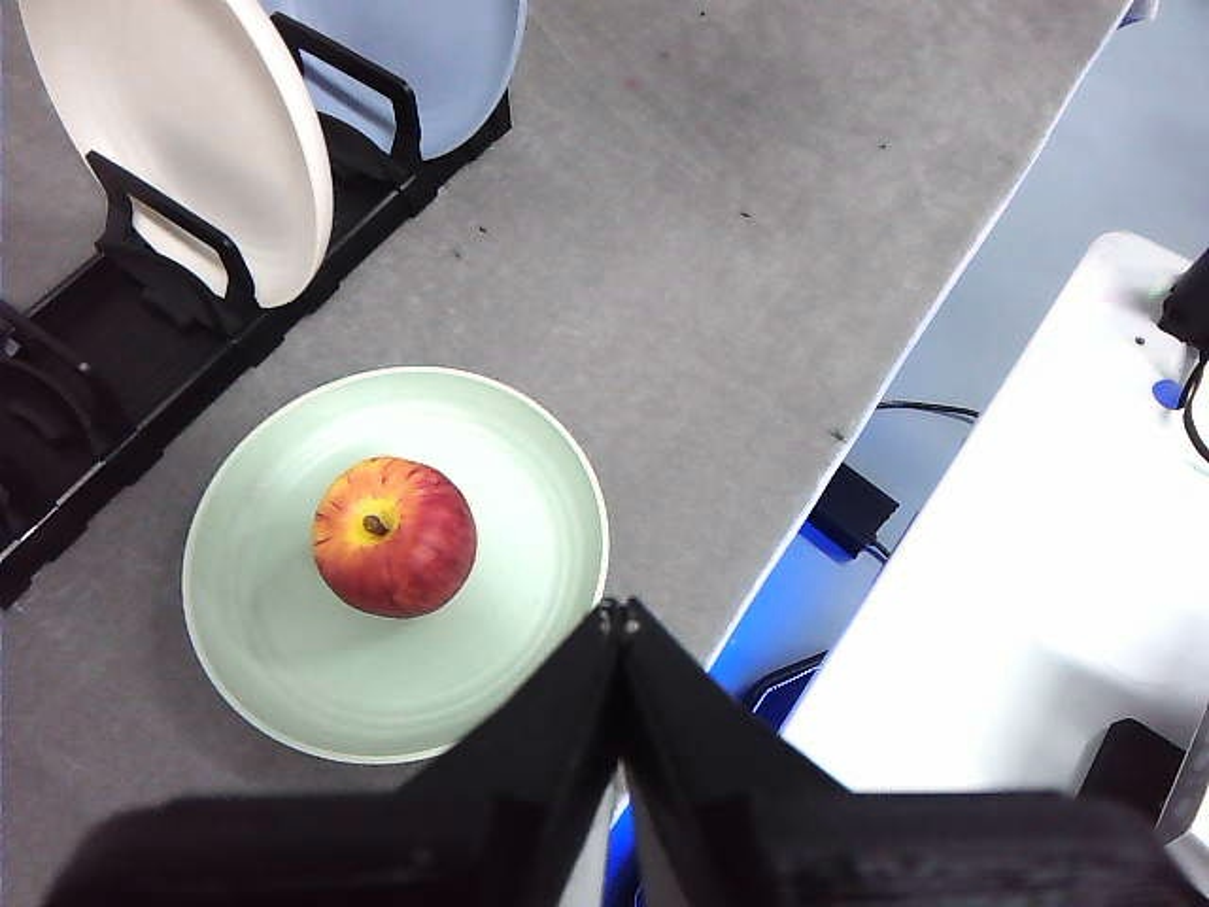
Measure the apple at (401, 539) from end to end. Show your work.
Real span: about 7.2 cm
Endpoints: (316, 511), (472, 563)
Span in pixels = sqrt((472 - 316)^2 + (563 - 511)^2) = 164 px
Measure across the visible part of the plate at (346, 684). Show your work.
Real span: about 19.7 cm
Endpoints: (236, 708), (538, 406)
Span in pixels = sqrt((538 - 236)^2 + (708 - 406)^2) = 427 px
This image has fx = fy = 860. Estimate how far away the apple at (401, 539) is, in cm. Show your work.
Distance = focal length * real span / span in pixels = 860 * 7.2 / 164 = 37.8 cm
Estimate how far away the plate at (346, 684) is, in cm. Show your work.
Distance = focal length * real span / span in pixels = 860 * 19.7 / 427 = 39.7 cm
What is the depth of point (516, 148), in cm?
55.2
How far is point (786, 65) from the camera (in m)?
0.59
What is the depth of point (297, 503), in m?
0.44
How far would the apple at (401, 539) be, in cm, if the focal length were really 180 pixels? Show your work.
Distance = focal length * real span / span in pixels = 180 * 7.2 / 164 = 7.9 cm
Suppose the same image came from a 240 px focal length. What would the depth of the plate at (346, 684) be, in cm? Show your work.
Distance = focal length * real span / span in pixels = 240 * 19.7 / 427 = 11.1 cm
